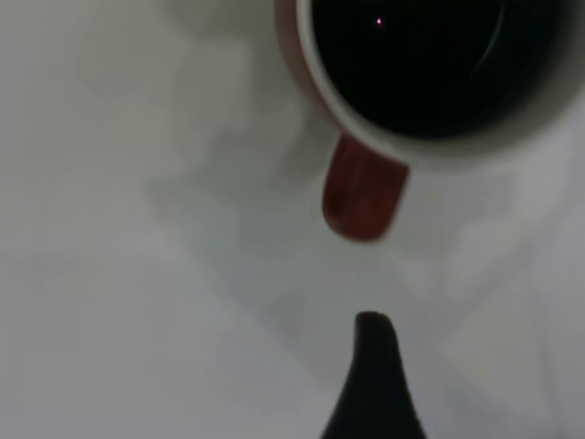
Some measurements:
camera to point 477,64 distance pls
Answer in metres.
0.226

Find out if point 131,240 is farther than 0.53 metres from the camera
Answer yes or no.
no

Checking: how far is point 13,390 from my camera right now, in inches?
11.4

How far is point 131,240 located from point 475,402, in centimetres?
19.8

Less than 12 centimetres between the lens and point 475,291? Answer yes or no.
no

